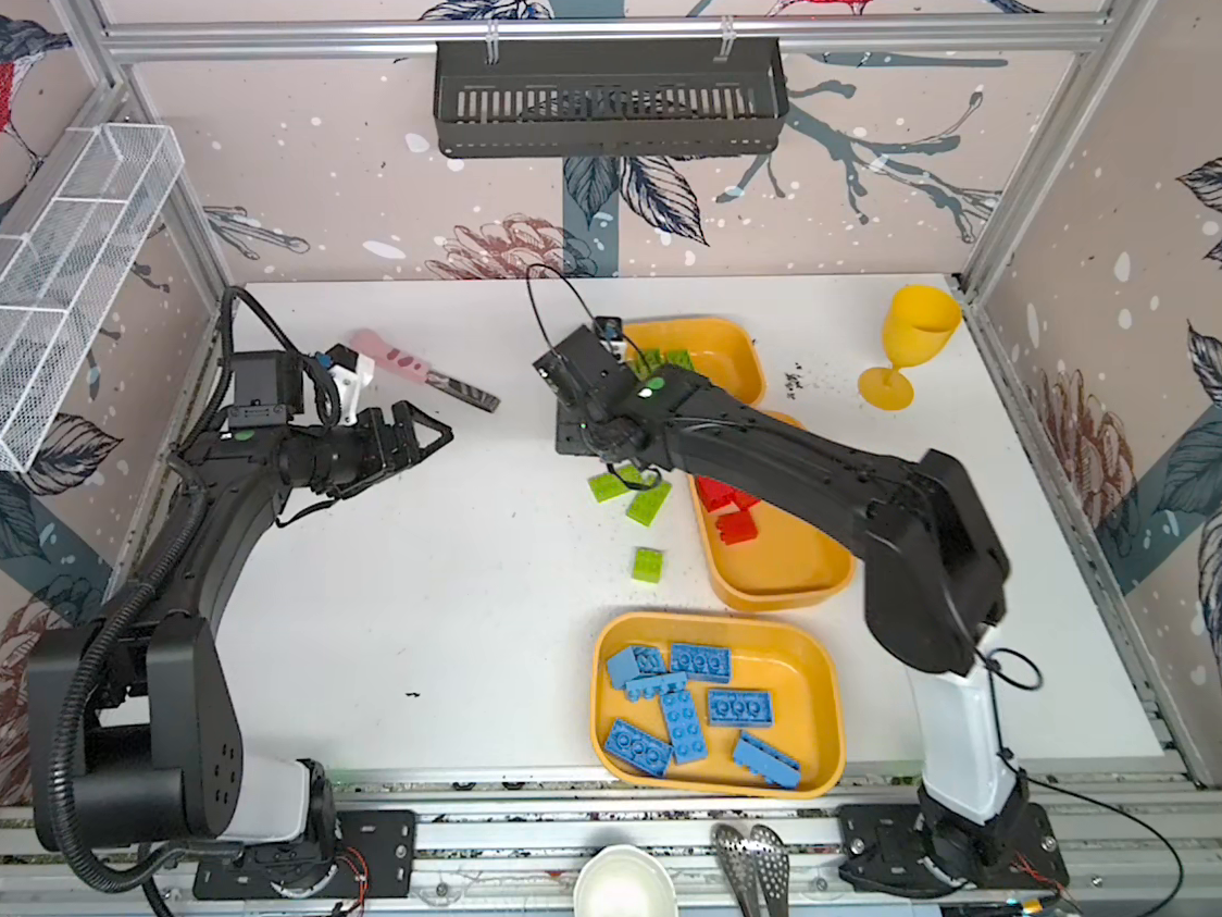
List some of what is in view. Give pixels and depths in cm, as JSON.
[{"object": "red brick", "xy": [733, 530], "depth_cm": 96.6}, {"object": "blue brick bottom vertical", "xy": [648, 686], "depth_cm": 82.3}, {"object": "blue brick", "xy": [731, 707], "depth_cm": 81.3}, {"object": "blue roof-shaped brick", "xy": [626, 664], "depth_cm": 83.1}, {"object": "blue brick upright", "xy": [686, 739], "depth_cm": 79.9}]
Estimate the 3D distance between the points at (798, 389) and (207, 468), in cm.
79.8
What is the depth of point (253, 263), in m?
1.26
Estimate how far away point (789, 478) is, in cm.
57.4
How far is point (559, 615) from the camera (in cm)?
90.2
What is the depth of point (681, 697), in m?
0.82
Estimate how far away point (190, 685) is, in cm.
43.3
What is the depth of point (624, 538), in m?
0.97
